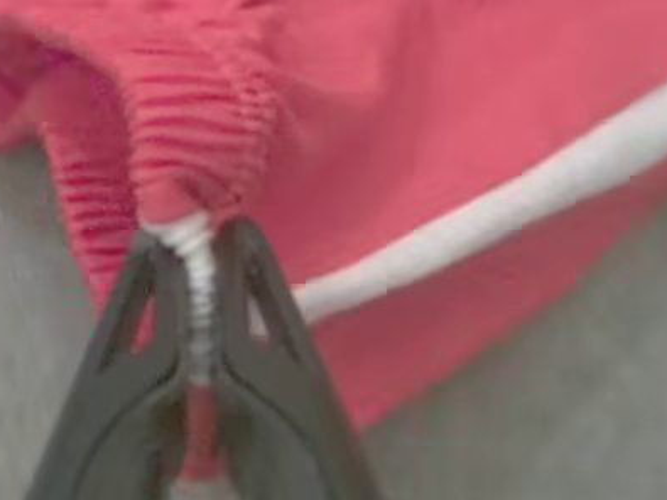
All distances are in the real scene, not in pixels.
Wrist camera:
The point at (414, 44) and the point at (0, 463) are 12 centimetres apart.
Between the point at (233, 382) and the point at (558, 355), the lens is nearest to the point at (233, 382).
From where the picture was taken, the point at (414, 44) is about 19 centimetres away.
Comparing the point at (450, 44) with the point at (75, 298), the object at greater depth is the point at (450, 44).
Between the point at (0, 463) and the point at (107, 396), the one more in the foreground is the point at (107, 396).
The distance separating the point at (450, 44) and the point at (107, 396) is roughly 14 centimetres.
